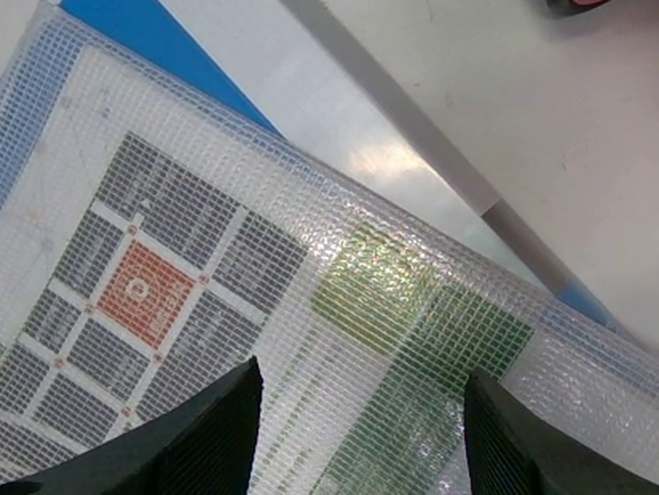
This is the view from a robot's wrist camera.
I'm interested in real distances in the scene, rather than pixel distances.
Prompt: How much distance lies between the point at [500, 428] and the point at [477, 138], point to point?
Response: 17.5 cm

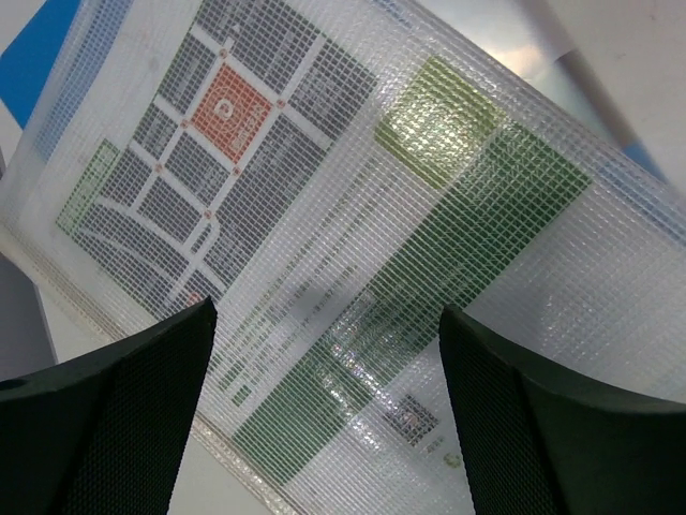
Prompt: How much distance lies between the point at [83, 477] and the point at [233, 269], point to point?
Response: 13.9 cm

